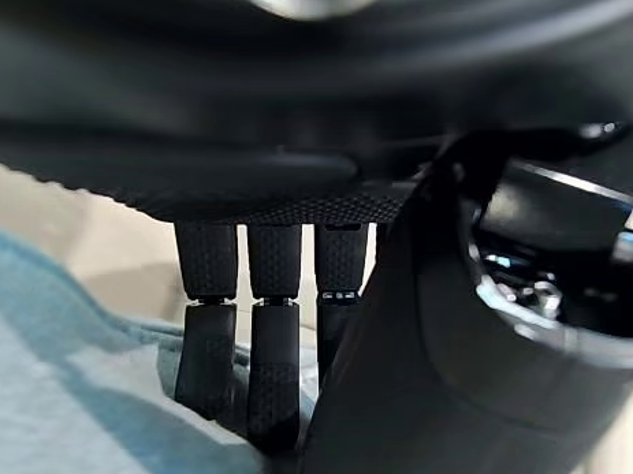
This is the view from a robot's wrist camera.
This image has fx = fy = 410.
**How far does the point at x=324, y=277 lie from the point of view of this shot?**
13.2 centimeters or so.

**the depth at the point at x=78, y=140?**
I'd estimate 6.2 centimeters.

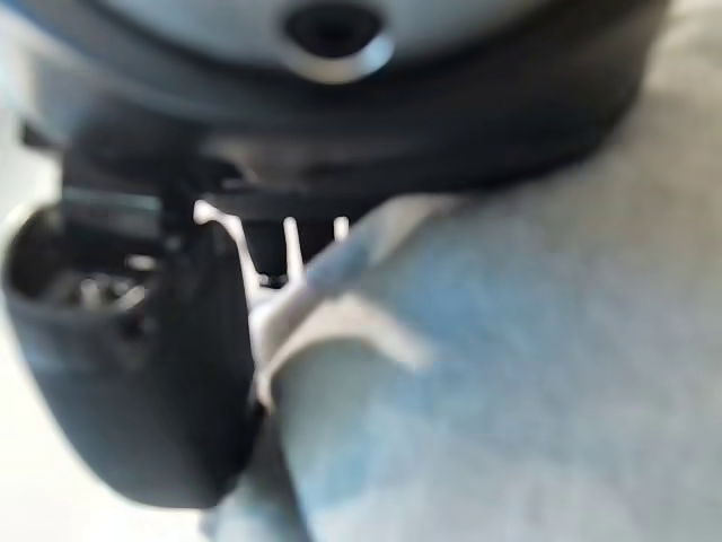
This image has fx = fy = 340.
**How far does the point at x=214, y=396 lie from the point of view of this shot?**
6.2 centimeters or so.

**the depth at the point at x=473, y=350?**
I'd estimate 5.9 centimeters.

